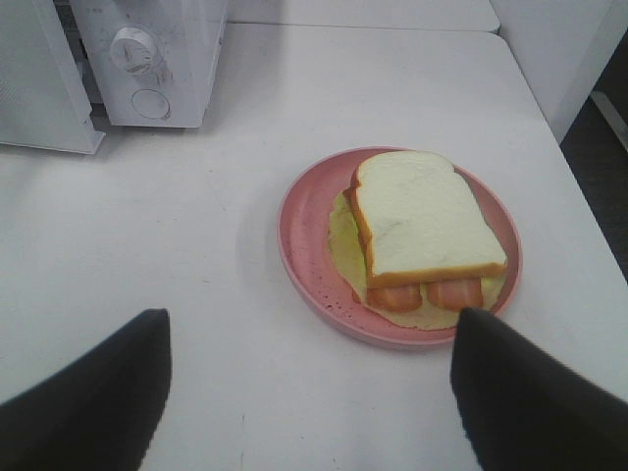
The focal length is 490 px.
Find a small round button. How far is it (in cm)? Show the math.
Pixel: (149, 103)
Endpoints: (131, 104), (169, 104)
Span in pixels = 169 - 131 = 38 px
True span ≈ 3.6 cm
Depth = focal length × true span / span in pixels = 490 × 3.6 / 38 = 46.4 cm
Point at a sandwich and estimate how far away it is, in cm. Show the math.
Pixel: (415, 249)
Endpoints: (345, 279), (478, 206)
Span in pixels = √((478 - 345)² + (279 - 206)²) = 152 px
True span ≈ 12.6 cm
Depth = focal length × true span / span in pixels = 490 × 12.6 / 152 = 40.6 cm
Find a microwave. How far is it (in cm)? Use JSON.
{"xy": [140, 58], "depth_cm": 43.2}
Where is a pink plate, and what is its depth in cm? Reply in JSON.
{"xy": [306, 206], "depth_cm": 45.4}
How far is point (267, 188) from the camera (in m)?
0.485
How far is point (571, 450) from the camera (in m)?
0.073
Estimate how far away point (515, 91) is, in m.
0.610
